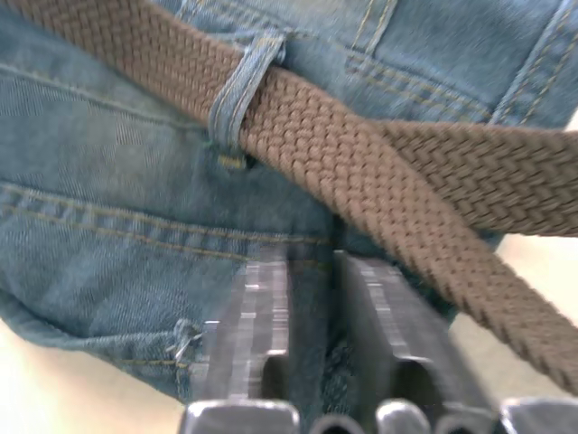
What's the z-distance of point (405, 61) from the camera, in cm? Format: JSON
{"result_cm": 11.8}
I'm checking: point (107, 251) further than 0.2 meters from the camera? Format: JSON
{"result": false}
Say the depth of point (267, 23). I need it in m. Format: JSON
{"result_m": 0.117}
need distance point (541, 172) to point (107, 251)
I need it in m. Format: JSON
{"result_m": 0.128}
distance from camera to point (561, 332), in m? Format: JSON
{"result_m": 0.088}
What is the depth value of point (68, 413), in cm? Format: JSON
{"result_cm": 11.4}
